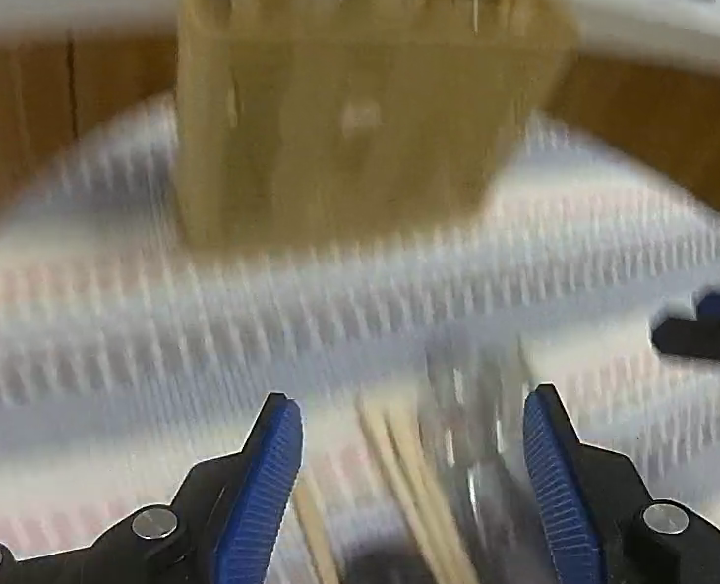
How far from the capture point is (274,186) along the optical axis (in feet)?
0.919

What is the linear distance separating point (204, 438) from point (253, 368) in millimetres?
43

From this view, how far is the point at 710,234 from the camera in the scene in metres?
0.427

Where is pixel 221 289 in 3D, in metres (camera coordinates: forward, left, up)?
(0.303, 0.070, 0.001)

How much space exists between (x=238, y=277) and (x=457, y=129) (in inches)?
5.28

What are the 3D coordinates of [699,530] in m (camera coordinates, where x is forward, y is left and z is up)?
(0.070, -0.046, -0.034)

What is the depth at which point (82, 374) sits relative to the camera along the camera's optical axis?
258 millimetres

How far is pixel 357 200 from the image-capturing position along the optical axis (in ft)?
1.007

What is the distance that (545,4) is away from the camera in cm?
28.0

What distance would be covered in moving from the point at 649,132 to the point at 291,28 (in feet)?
1.875

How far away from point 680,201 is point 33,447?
479 millimetres

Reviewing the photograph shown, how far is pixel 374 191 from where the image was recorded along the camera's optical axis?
307mm

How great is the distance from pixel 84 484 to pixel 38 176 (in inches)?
10.28

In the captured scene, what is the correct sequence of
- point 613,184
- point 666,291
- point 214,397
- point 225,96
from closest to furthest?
point 225,96
point 214,397
point 666,291
point 613,184

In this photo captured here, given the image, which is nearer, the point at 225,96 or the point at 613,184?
the point at 225,96

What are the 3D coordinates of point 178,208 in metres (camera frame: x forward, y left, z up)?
(0.323, 0.101, 0.045)

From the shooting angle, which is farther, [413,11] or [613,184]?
[613,184]

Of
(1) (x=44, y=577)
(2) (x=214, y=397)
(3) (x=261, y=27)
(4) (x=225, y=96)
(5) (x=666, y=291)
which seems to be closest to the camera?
(1) (x=44, y=577)

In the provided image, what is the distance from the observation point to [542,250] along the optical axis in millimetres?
370

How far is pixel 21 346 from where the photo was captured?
0.256m

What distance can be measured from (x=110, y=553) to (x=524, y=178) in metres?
0.385

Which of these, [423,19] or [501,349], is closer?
[423,19]

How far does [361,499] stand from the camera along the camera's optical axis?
0.834 feet
